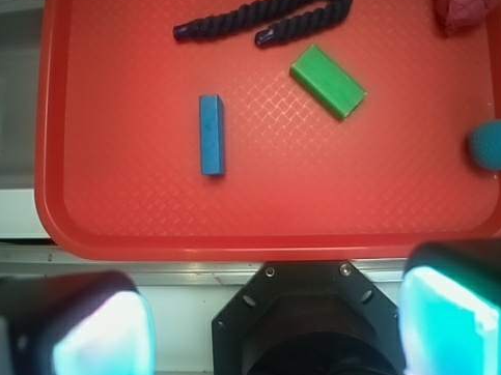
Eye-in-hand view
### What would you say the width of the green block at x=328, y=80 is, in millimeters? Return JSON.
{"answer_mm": 32}

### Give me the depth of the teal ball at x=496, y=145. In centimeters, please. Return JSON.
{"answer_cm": 26}

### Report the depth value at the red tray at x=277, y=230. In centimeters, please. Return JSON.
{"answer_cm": 28}

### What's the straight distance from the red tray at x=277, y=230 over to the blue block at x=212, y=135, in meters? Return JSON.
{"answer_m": 0.09}

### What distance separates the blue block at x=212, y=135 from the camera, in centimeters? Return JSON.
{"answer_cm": 27}

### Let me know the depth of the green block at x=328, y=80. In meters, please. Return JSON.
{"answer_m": 0.28}

